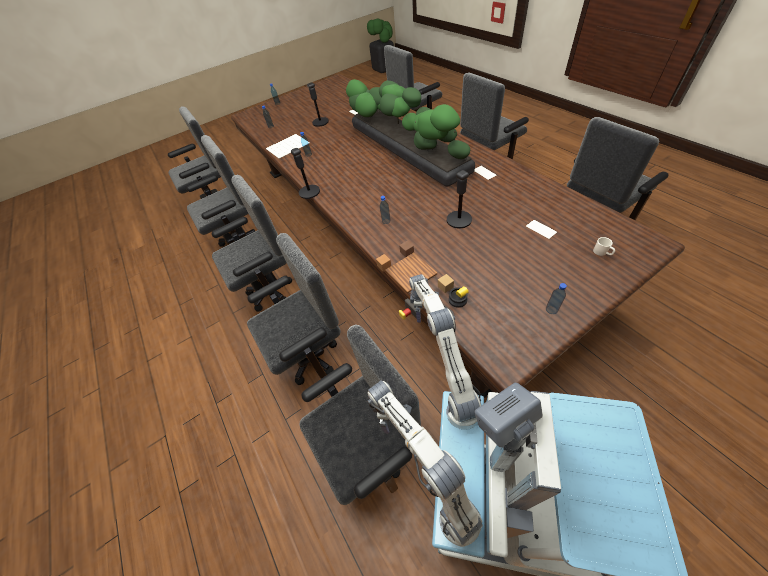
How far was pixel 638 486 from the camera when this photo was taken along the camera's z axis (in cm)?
103.7

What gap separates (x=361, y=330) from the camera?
1604 millimetres

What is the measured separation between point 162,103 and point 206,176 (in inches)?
108.15

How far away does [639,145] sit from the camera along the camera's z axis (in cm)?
233.0

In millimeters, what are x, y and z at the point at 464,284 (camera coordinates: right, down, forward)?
(494, -21, 2081)

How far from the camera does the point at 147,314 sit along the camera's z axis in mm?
3234

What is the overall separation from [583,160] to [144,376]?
399.3 centimetres

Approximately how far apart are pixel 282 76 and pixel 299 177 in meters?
4.21

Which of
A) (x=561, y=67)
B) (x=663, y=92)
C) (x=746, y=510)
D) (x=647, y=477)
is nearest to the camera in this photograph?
(x=647, y=477)

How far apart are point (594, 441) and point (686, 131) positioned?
4320 mm

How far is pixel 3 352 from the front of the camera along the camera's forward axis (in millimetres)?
3149

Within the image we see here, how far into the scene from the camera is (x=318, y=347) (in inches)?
88.28

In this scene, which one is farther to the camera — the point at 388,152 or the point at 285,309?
the point at 388,152

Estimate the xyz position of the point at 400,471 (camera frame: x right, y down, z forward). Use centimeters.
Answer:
(10.5, 116.9, 215.8)

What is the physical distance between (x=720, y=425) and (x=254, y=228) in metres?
4.26

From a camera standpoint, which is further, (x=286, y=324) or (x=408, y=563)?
(x=286, y=324)

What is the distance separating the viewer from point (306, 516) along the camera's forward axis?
206.6 centimetres

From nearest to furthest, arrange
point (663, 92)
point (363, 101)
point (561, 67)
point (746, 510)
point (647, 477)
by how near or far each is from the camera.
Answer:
point (647, 477), point (746, 510), point (363, 101), point (663, 92), point (561, 67)

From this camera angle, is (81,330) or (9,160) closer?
(81,330)

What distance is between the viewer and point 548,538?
1391mm

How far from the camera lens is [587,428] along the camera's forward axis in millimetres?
1152

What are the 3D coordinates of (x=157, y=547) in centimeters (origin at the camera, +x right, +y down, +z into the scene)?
(-137.4, 157.4, 205.6)

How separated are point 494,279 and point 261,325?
1586 millimetres
